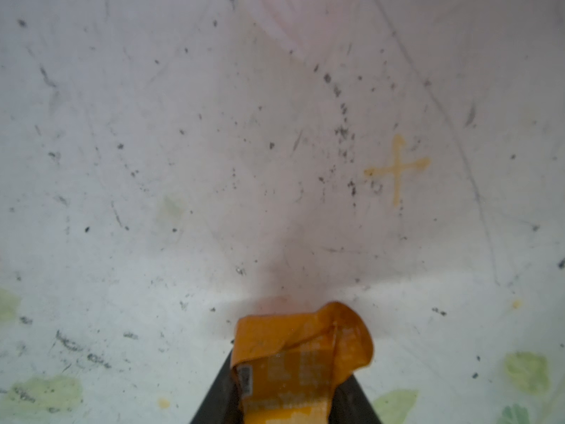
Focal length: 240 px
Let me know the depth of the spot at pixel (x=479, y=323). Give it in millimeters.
approx. 121 millimetres

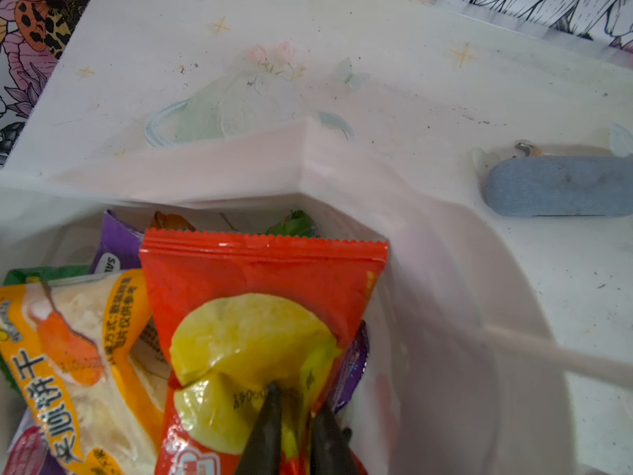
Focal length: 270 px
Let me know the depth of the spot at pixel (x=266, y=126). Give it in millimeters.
approx. 351 millimetres

